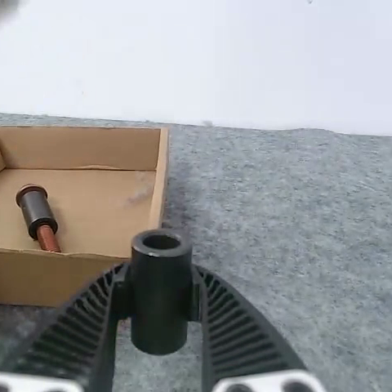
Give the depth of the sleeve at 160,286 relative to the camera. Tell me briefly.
Somewhere near 0.111 m.

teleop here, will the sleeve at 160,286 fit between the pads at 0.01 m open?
nope

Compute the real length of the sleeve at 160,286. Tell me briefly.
0.040 m end to end.

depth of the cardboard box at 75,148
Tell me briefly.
Close to 0.306 m.

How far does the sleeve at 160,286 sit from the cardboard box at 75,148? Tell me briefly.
Looks like 0.222 m.

